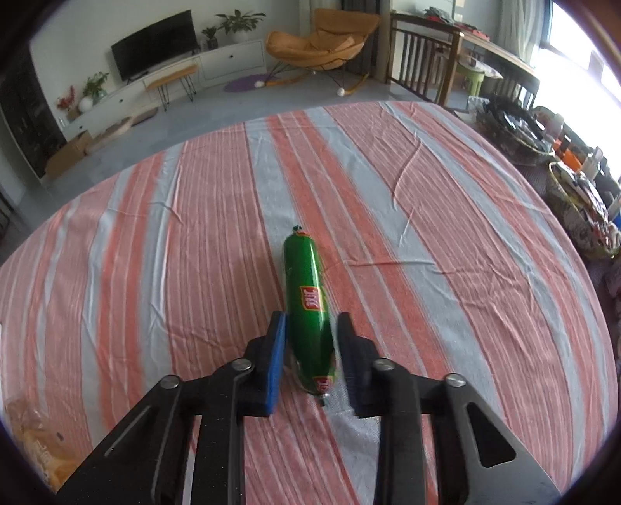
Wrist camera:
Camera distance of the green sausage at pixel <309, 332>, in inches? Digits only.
4.3
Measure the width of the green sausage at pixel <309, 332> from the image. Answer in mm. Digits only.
20
